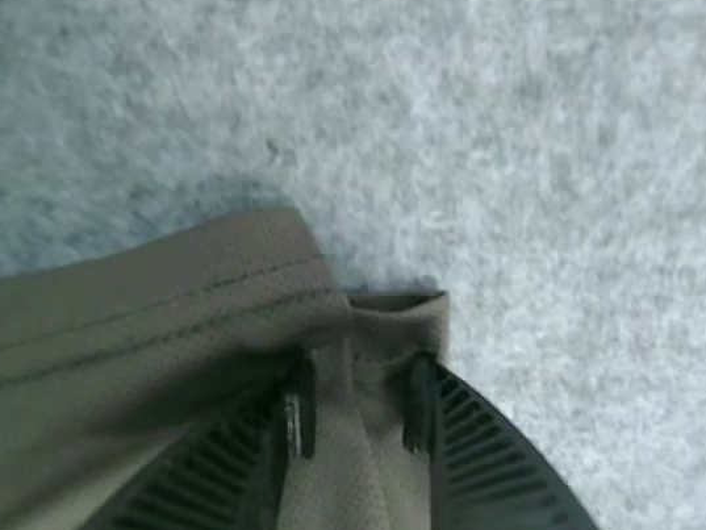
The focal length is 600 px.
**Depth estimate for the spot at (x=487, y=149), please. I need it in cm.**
Around 12 centimetres.

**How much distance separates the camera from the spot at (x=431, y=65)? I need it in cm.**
12 centimetres from the camera.

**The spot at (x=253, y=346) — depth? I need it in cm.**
12 centimetres, roughly.

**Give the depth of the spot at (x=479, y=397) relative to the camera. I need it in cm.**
The depth is 11 centimetres.

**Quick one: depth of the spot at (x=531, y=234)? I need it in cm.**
The depth is 12 centimetres.

